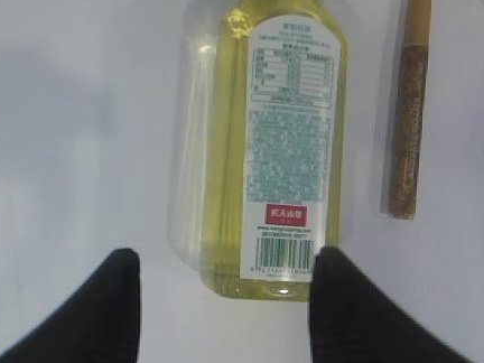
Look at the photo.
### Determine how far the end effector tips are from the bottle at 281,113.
The bottle at 281,113 lies roughly 13.0 centimeters from the fingertips.

